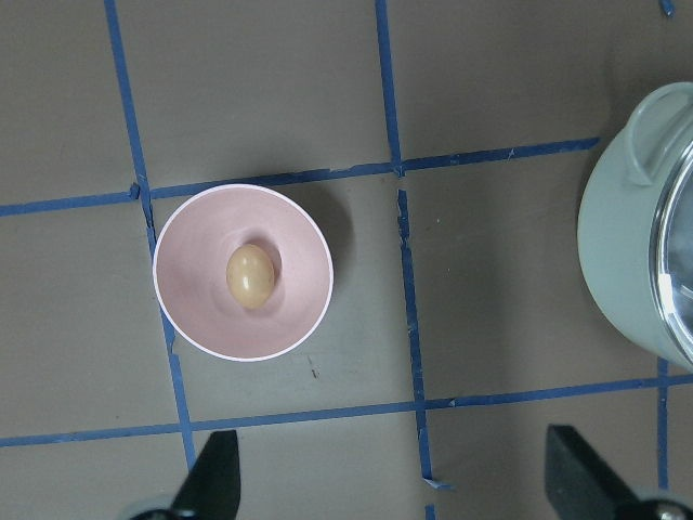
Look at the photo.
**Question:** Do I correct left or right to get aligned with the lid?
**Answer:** I'd say right.

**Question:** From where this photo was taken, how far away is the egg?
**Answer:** The egg sits about 442mm away.

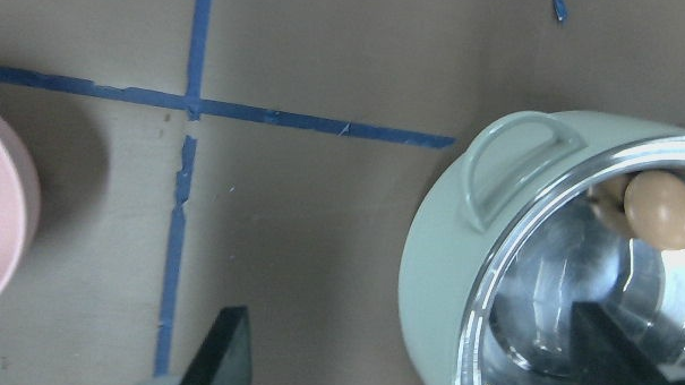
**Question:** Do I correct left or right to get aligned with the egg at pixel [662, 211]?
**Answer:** I'd say right.

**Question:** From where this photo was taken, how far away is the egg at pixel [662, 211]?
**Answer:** The egg at pixel [662, 211] sits about 329mm away.

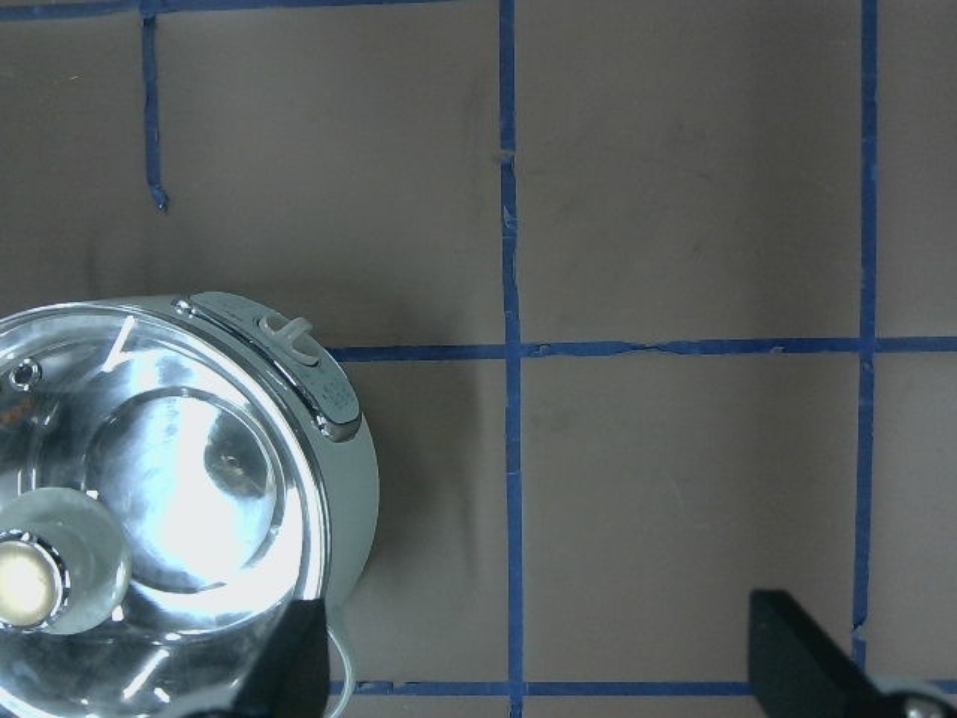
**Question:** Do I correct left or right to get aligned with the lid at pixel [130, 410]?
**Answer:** I'd say left.

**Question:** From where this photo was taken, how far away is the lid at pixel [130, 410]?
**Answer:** The lid at pixel [130, 410] sits about 436mm away.

